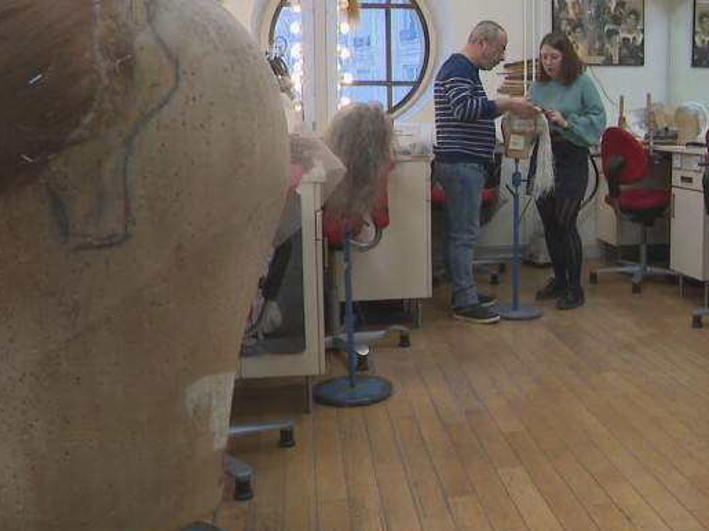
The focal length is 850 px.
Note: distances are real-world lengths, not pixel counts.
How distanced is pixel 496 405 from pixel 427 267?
3.83 ft

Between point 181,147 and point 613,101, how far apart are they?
19.8 feet

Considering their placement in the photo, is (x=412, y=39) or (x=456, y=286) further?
(x=412, y=39)

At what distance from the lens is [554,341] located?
3968mm

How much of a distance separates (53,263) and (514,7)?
592 cm

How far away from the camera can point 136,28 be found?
61 cm

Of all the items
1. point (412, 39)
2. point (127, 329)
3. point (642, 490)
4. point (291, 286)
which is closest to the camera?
point (127, 329)

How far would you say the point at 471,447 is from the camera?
2731 mm

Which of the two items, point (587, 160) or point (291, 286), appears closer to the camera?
point (291, 286)

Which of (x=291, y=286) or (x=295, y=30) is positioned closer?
(x=291, y=286)

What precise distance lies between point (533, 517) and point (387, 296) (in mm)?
2025

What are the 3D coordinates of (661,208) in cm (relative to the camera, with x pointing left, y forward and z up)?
(-182, 485, 34)

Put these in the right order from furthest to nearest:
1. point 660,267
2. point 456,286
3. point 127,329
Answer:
point 660,267 > point 456,286 > point 127,329

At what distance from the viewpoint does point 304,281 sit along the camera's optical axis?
2.99 m

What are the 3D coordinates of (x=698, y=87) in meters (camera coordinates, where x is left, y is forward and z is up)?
(-2.48, 5.86, 1.29)

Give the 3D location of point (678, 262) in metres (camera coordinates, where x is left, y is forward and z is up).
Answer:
(-1.88, 4.76, 0.02)

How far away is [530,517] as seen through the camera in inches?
87.4

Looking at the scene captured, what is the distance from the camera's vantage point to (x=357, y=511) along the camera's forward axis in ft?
7.68

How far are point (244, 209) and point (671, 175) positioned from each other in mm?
4950

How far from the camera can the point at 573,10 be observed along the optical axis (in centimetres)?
606

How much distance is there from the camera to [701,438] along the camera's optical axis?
8.83ft

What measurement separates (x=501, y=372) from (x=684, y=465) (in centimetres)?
113

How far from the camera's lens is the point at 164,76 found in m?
0.61
